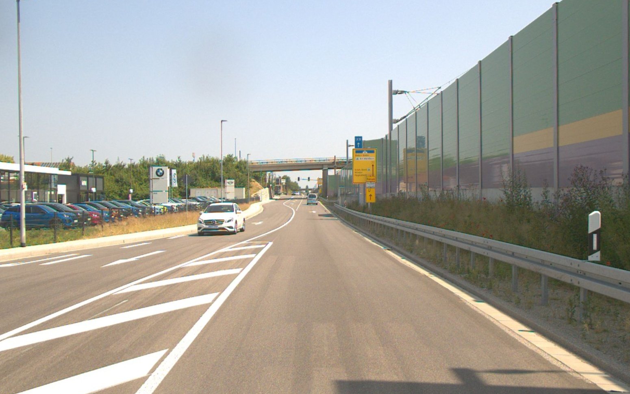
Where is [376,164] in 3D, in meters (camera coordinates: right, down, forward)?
(5.41, -2.75, 57.18)

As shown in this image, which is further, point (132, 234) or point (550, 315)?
point (132, 234)

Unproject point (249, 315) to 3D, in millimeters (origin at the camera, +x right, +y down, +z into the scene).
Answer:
(-841, 1450, 8469)

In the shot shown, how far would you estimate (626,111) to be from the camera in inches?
522

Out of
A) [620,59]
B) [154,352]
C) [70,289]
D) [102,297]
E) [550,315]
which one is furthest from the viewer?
[620,59]

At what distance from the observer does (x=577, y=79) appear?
1574 cm

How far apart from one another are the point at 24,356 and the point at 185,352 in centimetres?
159

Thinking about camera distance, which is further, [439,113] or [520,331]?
[439,113]

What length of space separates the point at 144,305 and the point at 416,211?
70.2 ft

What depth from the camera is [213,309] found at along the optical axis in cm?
885

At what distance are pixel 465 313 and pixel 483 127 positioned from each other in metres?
16.5

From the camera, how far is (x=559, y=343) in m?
7.01

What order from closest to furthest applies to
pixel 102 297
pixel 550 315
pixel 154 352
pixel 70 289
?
pixel 154 352, pixel 550 315, pixel 102 297, pixel 70 289

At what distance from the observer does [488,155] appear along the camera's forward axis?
77.2 ft

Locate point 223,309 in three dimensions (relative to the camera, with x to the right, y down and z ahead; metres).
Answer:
(-1.22, 1.43, 8.75)

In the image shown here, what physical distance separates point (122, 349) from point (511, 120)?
1661 centimetres

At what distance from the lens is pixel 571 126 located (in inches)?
634

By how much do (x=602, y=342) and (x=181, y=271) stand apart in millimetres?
9417

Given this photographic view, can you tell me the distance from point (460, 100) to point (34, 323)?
73.6ft

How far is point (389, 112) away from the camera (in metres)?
51.2

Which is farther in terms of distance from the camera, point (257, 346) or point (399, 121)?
point (399, 121)

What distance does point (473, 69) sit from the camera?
25.3 metres

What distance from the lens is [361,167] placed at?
51.1 metres
